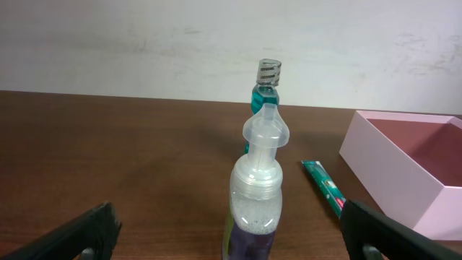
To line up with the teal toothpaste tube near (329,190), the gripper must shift right.
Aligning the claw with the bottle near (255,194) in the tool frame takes 20 mm right and 56 mm down.
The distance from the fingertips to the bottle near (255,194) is 95 mm.
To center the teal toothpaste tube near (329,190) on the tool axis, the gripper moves 144 mm right and 158 mm down.
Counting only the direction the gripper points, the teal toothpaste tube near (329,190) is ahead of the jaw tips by 200 mm.
